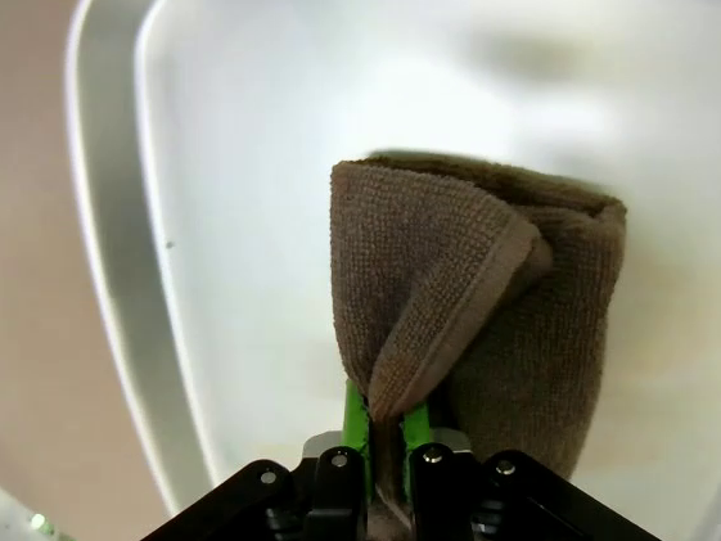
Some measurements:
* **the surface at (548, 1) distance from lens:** 10.7 centimetres
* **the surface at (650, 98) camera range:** 10.6 centimetres
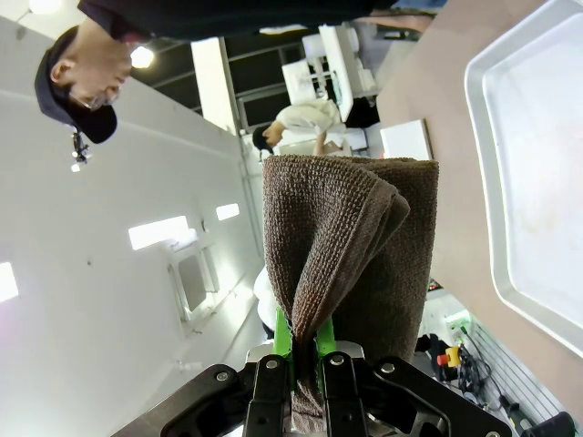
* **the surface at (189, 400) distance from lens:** 8.7 centimetres
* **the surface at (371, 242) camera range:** 12.3 centimetres
